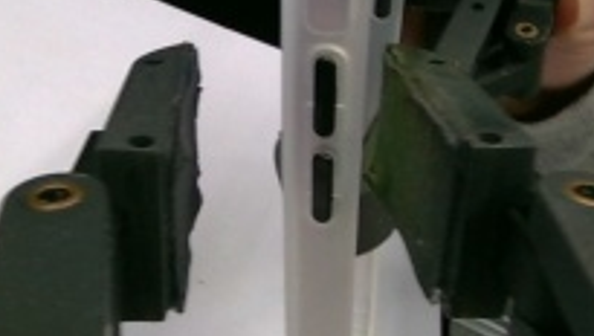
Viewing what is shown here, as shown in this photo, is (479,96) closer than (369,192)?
Yes

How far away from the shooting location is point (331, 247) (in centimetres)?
9.1

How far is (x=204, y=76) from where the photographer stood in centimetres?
45.8

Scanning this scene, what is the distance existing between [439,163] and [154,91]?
0.041 m

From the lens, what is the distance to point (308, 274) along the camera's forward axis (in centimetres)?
9.3

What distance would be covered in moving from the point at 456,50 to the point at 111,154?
10.8cm

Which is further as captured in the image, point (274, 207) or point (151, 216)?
point (274, 207)

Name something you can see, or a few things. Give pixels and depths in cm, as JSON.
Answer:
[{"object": "case", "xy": [331, 111], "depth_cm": 7.9}]

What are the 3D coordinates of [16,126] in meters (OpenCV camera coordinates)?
(-0.158, -0.023, 0.342)

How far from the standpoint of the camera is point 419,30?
0.208 m

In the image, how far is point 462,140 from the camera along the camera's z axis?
3.14 inches

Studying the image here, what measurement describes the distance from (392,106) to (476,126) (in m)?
0.021

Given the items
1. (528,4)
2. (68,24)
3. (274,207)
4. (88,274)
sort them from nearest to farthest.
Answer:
(88,274), (528,4), (274,207), (68,24)

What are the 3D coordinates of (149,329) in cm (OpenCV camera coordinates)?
(-6.4, 6.9, 27.7)

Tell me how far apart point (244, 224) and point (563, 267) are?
0.287m

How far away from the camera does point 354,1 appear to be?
7.2 cm

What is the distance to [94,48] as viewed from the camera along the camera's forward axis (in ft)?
1.426

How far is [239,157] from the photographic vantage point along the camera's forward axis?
0.395 m
